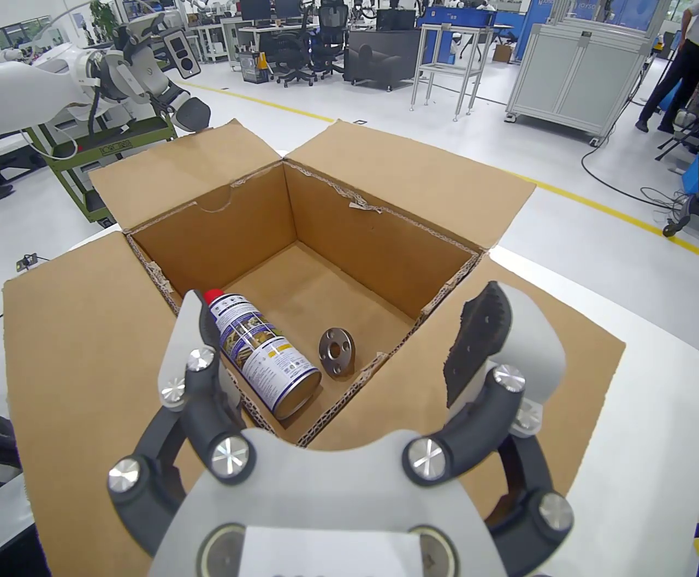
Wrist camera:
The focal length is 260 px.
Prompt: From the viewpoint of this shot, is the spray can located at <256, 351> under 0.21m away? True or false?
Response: false

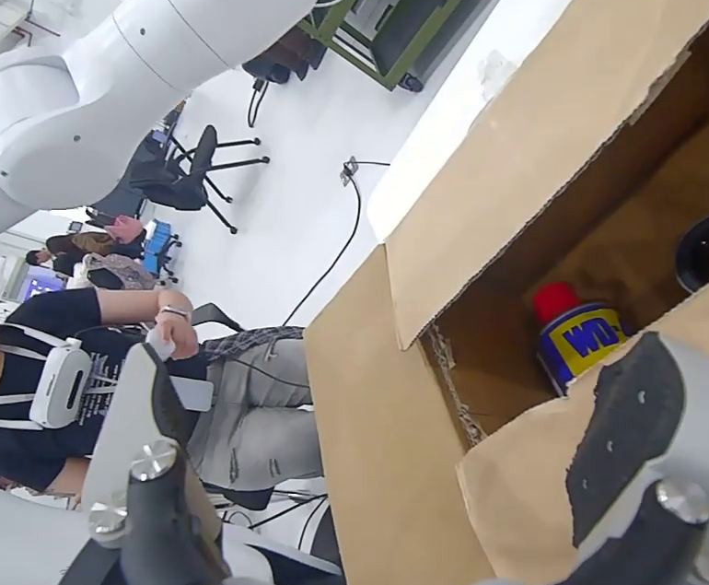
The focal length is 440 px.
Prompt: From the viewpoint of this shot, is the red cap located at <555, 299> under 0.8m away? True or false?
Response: true

